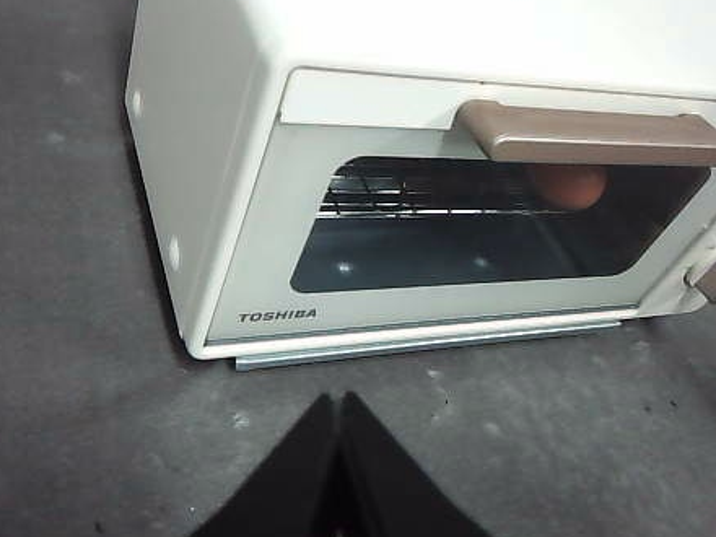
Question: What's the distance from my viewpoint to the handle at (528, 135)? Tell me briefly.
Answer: It's 27.7 cm away.

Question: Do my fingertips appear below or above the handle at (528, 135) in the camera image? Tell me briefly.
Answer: In the camera image, the fingertips are below the handle at (528, 135).

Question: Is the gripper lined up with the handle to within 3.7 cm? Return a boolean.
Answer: false

